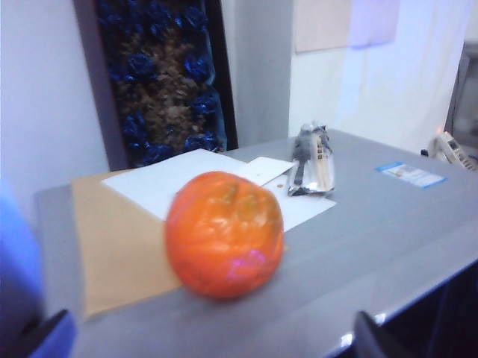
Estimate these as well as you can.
Q1. What's the approach-axis offset to the bright ribbed orange fruit from the fingertips?
A) 82 millimetres
B) 178 millimetres
A1. A

